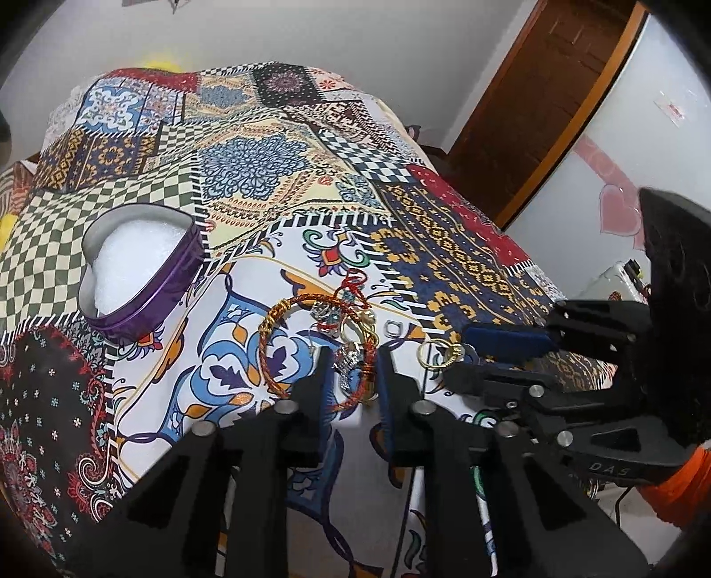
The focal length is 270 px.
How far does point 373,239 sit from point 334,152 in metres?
0.18

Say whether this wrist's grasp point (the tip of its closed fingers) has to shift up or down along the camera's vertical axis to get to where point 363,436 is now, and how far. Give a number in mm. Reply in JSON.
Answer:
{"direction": "down", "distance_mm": 29}

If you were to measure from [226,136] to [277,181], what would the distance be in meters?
0.13

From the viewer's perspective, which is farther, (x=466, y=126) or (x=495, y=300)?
(x=466, y=126)

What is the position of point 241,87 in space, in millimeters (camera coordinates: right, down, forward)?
(-271, -469, 475)

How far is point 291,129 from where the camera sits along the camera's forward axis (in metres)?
0.30

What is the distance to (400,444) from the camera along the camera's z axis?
0.223 feet

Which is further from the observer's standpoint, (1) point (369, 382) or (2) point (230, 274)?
(2) point (230, 274)

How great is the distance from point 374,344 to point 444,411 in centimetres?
6.5

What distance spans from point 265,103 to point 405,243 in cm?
49.4

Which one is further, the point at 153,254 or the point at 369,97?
the point at 369,97

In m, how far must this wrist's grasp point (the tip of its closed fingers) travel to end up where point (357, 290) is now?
0.04

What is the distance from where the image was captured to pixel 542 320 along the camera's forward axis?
20.5 cm

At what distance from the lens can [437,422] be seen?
7.1 cm

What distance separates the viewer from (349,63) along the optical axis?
1084 mm

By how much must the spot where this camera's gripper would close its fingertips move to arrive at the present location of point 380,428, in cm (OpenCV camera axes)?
(1.0, 2.7, -2.4)

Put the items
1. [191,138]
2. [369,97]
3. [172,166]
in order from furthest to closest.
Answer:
[369,97], [191,138], [172,166]

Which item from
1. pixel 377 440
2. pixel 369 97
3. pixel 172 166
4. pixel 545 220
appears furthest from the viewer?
pixel 545 220

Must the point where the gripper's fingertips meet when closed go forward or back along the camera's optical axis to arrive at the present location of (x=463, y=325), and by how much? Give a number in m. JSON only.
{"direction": "forward", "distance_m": 0.033}

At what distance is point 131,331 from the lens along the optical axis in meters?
0.12

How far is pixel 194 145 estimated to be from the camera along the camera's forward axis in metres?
0.28

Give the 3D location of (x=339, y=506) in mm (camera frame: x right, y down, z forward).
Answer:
(-6, 81, 77)

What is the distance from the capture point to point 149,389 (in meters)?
0.11

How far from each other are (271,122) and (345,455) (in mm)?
367

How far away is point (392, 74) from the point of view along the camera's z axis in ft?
4.06

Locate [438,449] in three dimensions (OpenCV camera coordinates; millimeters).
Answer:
(22, 43, 60)

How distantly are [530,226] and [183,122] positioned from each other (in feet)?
4.17
